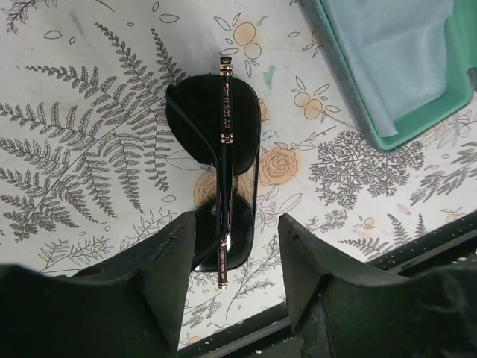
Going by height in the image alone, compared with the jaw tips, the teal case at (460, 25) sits higher.
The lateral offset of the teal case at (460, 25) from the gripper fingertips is 121 millimeters right.
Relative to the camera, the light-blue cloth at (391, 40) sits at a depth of 164 millimeters.
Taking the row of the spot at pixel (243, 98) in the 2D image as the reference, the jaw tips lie below it.
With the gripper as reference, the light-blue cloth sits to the right.
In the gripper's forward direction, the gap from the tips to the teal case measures 84 millimeters.
